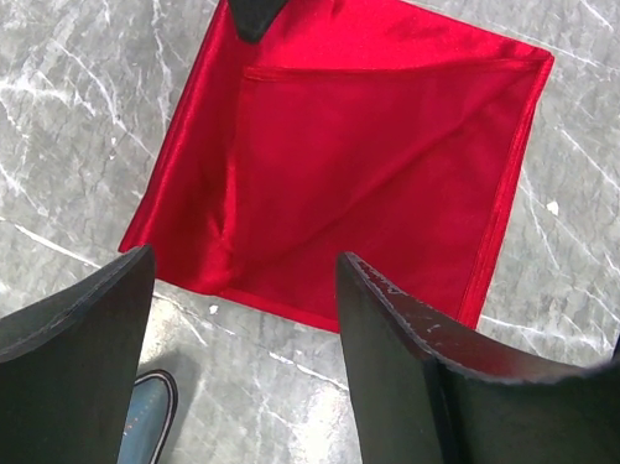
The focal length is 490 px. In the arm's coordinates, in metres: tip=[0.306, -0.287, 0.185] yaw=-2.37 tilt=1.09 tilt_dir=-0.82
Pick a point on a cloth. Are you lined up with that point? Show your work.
Cloth: at (364, 133)
Spot straight below the gripper: (240, 283)
Offset right in the picture ≈ 0.083 m
Offset up in the picture ≈ 0.104 m
Picture right, in the arm's axes = (cos(yaw), sin(yaw)) = (cos(-2.37), sin(-2.37)) = (-0.717, -0.697)
Picture up, in the arm's axes = (-sin(yaw), cos(yaw)) = (0.697, -0.717)
Move = offset right × picture right + offset up × picture up = 0.083 × (-0.717, -0.697) + 0.104 × (0.697, -0.717) = (0.013, -0.132) m
New position = tip + move = (0.306, -0.287) + (0.013, -0.132) = (0.319, -0.419) m
Length of the move = √(0.013² + (-0.132)²) = 0.133 m
Lined up (within 0.02 m)? 0.133 ≥ 0.02, so no
